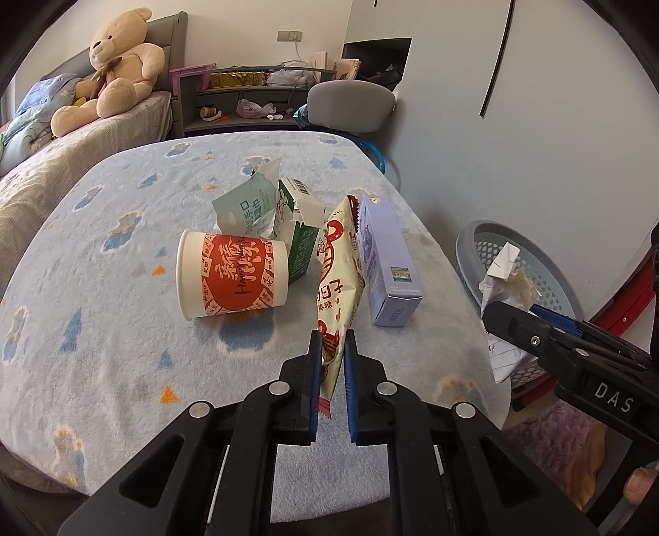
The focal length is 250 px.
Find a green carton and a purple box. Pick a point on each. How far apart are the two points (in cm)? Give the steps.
Green carton: pixel (298, 235), depth ≈ 18.7 cm
Purple box: pixel (389, 264), depth ≈ 20.7 cm
Gap in the image plane ≈ 7.6 cm
Depth gap = 20.7 − 18.7 = 2.0 cm
Total distance = √(gap in the image plane² + depth gap²) = √(7.6² + 2.0²) = 7.9 cm
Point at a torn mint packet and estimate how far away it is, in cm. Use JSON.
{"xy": [243, 205], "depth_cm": 17.8}
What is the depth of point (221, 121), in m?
1.060
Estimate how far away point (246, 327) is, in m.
0.197
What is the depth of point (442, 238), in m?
0.751
